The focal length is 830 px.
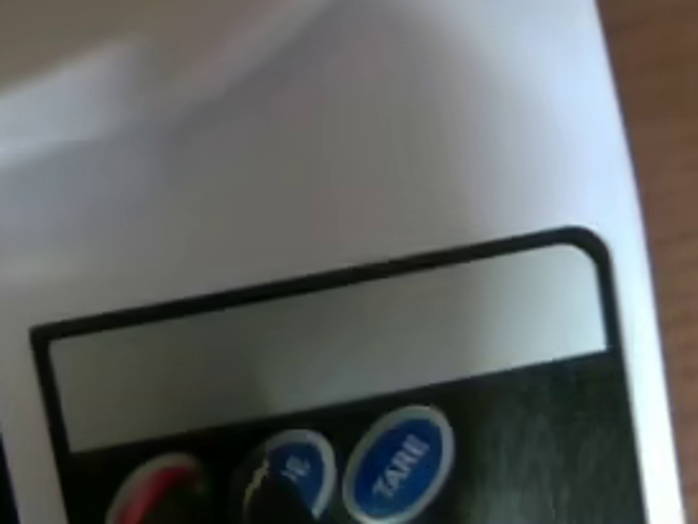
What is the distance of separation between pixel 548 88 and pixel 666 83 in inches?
1.39

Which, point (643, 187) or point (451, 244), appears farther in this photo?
point (643, 187)

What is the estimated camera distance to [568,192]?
101 mm

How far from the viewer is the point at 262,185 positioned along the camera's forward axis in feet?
0.310

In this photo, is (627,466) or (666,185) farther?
(666,185)

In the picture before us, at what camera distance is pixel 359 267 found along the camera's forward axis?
3.81 inches

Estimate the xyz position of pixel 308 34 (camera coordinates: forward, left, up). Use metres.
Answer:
(0.096, 0.005, 0.026)

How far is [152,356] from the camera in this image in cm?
9.3

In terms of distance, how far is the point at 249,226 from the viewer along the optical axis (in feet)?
0.309

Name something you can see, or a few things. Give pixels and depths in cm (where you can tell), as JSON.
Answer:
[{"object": "red button", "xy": [141, 499]}, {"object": "blue button", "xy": [297, 463], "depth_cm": 9.8}, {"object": "white scale", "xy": [494, 106], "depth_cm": 9.9}]

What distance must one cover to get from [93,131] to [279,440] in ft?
0.136

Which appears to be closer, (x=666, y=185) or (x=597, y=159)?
(x=597, y=159)

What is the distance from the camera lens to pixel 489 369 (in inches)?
3.97

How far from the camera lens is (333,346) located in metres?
0.097

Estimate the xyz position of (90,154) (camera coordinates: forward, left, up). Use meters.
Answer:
(0.091, 0.029, 0.012)

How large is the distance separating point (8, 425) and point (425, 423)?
0.048 m

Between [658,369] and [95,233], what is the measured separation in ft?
0.223

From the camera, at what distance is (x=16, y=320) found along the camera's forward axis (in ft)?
0.295
